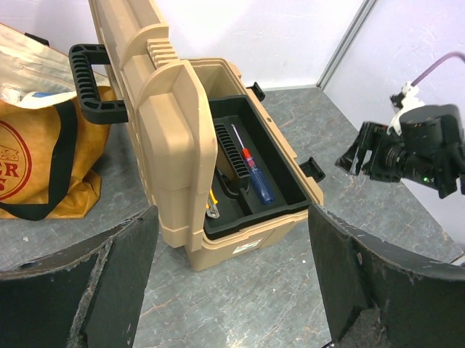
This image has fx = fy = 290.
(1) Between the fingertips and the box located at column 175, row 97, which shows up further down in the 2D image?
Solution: The fingertips.
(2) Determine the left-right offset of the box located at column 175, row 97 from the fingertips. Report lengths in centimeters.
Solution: 4.6 centimeters to the left.
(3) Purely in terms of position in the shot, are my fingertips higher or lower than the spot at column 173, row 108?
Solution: Lower.
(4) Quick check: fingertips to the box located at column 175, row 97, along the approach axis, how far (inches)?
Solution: 4.3 inches.
